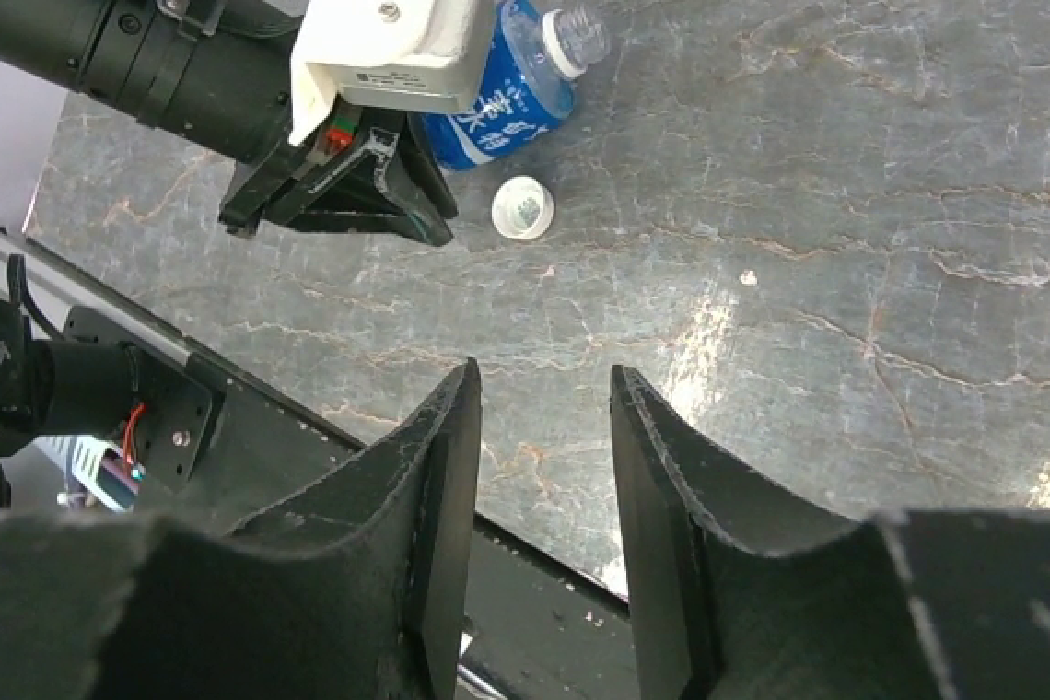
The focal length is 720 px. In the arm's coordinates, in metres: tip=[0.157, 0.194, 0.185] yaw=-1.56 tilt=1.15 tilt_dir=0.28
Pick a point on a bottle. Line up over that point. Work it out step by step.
Bottle: pixel (540, 54)
Spot straight below the gripper: (763, 406)
Offset right in the picture ≈ -0.079 m
Offset up in the picture ≈ 0.159 m
Picture right, in the arm's axes = (cos(yaw), sin(yaw)) = (cos(-1.56), sin(-1.56)) = (0.011, -1.000)
Picture up, in the arm's axes = (-sin(yaw), cos(yaw)) = (1.000, 0.011)
Move = offset right * picture right + offset up * picture up = -0.079 * (0.011, -1.000) + 0.159 * (1.000, 0.011) = (0.158, 0.081) m
New position = tip + move = (0.157, 0.194) + (0.158, 0.081) = (0.315, 0.275) m
Length of the move = sqrt(0.158^2 + 0.081^2) = 0.178 m
Lined up before moving (within 0.02 m)? 0.178 >= 0.02, so no
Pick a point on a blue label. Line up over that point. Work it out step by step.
Blue label: pixel (507, 118)
Spot straight below the gripper: (763, 406)
Offset right in the picture ≈ -0.097 m
Offset up in the picture ≈ 0.131 m
Picture right, in the arm's axes = (cos(yaw), sin(yaw)) = (cos(-1.56), sin(-1.56)) = (0.011, -1.000)
Picture up, in the arm's axes = (-sin(yaw), cos(yaw)) = (1.000, 0.011)
Move = offset right * picture right + offset up * picture up = -0.097 * (0.011, -1.000) + 0.131 * (1.000, 0.011) = (0.130, 0.098) m
New position = tip + move = (0.157, 0.194) + (0.130, 0.098) = (0.287, 0.292) m
Length of the move = sqrt(0.130^2 + 0.098^2) = 0.163 m
Lined up before moving (within 0.02 m)? 0.163 >= 0.02, so no
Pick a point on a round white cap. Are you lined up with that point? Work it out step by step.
Round white cap: pixel (524, 205)
Spot straight below the gripper: (763, 406)
Offset right in the picture ≈ -0.115 m
Offset up in the picture ≈ 0.104 m
Picture right, in the arm's axes = (cos(yaw), sin(yaw)) = (cos(-1.56), sin(-1.56)) = (0.011, -1.000)
Picture up, in the arm's axes = (-sin(yaw), cos(yaw)) = (1.000, 0.011)
Move = offset right * picture right + offset up * picture up = -0.115 * (0.011, -1.000) + 0.104 * (1.000, 0.011) = (0.103, 0.116) m
New position = tip + move = (0.157, 0.194) + (0.103, 0.116) = (0.260, 0.310) m
Length of the move = sqrt(0.103^2 + 0.116^2) = 0.155 m
Lined up (within 0.02 m)? 0.155 >= 0.02, so no
